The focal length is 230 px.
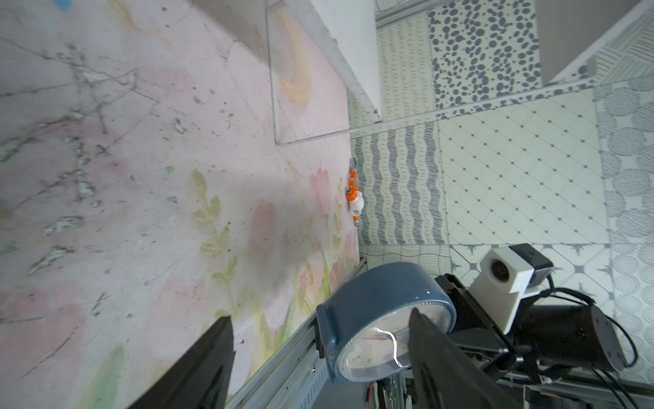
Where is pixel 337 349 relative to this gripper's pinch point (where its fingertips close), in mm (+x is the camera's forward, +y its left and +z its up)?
(88, -12, -62)

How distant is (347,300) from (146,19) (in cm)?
28.0

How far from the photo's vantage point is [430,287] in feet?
0.642

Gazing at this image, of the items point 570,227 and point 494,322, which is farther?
point 570,227

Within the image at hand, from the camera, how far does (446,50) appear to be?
68.8cm

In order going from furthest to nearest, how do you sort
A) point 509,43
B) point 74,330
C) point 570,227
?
point 509,43
point 570,227
point 74,330

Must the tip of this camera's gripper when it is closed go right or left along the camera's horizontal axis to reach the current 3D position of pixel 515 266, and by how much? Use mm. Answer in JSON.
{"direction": "right", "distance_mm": 179}

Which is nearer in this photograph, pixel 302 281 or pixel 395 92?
pixel 302 281

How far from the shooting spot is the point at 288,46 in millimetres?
418

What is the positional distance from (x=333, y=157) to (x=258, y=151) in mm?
296

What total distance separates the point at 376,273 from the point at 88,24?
27.3 centimetres

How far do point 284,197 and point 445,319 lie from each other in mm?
256

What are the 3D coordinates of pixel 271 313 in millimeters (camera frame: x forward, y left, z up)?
(317, 70, -148)

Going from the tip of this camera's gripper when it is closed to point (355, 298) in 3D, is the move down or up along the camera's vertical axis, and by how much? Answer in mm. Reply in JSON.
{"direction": "down", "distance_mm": 25}

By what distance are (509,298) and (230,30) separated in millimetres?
423

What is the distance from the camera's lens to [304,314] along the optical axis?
1.290ft

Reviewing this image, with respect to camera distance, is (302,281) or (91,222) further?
(302,281)

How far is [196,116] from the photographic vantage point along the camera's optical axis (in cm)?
23.4

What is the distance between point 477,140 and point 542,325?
532mm

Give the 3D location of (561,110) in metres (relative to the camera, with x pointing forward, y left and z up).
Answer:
(0.579, -0.605, 0.208)

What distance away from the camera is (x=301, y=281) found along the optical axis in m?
0.393

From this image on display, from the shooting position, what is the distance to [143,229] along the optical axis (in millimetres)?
182

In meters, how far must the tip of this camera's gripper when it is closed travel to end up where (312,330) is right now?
0.357

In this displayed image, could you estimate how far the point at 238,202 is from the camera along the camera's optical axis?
277mm

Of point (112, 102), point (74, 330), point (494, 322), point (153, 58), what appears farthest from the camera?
point (494, 322)

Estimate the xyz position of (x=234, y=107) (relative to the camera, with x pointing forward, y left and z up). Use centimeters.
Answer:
(28.3, 10.8, 10.6)

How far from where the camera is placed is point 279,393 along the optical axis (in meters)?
0.309
